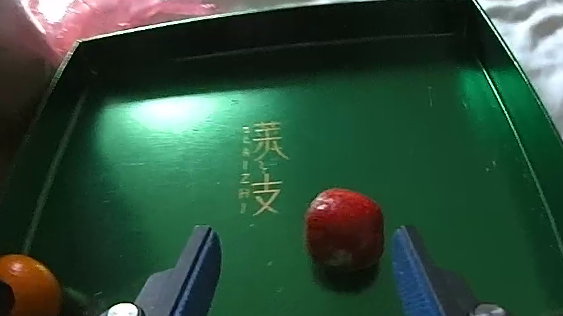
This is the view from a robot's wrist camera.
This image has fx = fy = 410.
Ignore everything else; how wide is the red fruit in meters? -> The width of the red fruit is 0.03 m.
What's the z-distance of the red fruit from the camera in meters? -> From the viewpoint of this photo, the red fruit is 0.16 m away.
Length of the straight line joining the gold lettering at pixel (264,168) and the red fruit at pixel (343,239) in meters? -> The real-world distance between the gold lettering and the red fruit is approximately 0.07 m.
